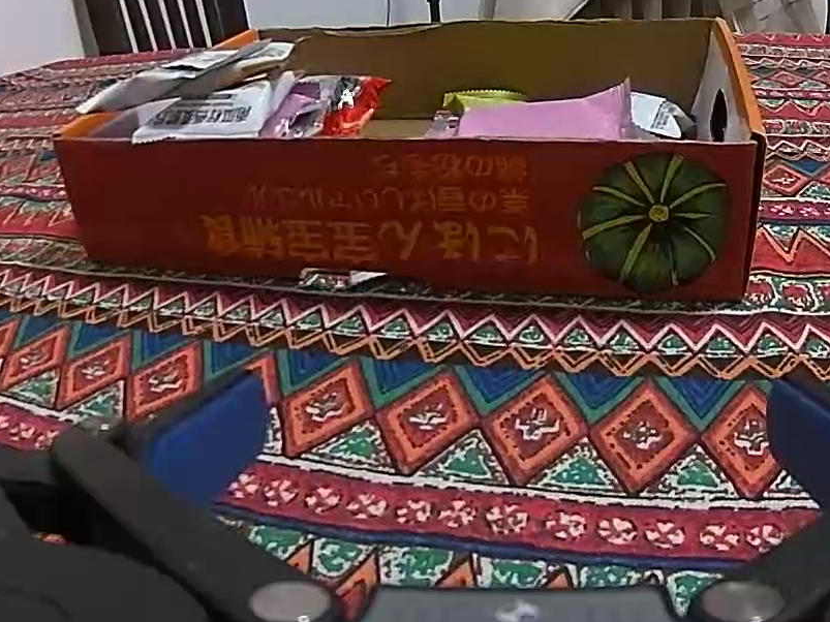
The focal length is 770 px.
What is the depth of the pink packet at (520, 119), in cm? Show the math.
Actual size ≈ 7.8 cm
Edge pixels: (459, 126), (631, 109)
Size in the image = √((631 - 459)² + (126 - 109)²) = 173 px
Distance from the camera = focal length · actual size / size in the image = 770 · 7.8 / 173 = 34.7 cm
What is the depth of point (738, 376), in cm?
25.9
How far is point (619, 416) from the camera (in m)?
0.245
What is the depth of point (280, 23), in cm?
150.9
